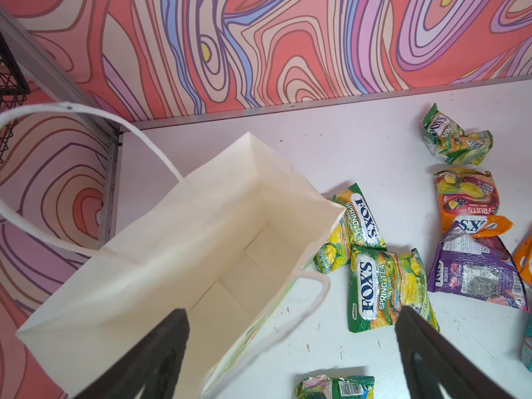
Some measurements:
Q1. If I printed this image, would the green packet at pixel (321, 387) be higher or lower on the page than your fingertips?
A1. lower

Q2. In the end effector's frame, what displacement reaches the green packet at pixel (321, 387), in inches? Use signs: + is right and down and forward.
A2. (2.1, 12.4, 4.8)

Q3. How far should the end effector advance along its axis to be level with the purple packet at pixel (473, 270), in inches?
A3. 9.1

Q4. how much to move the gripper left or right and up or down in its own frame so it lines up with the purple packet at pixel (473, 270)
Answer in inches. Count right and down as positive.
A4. (13.0, 7.8)

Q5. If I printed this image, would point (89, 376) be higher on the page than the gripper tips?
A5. no

